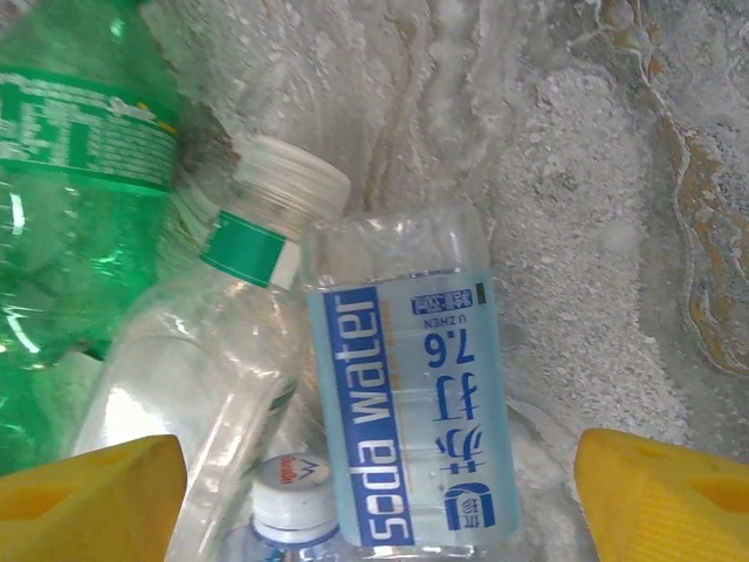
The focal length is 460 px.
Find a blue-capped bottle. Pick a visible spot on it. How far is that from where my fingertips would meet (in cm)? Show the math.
Where the fingertips would meet: pixel (381, 454), depth: about 9.3 cm
Blue-capped bottle: pixel (399, 287), depth: about 12.6 cm
Forward = object depth - fingertip depth = 12.6 - 9.3 = 3.3 cm
Right of the fingertips: about 0.5 cm
Down from the fingertips: about -3.4 cm
Distance = sqrt(forward^2 + right^2 + down^2) = sqrt(3.3^2 + 0.5^2 + (-3.4)^2) = 4.8 cm
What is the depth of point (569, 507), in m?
0.174
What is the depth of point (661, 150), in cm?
16.2
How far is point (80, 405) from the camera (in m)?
0.218
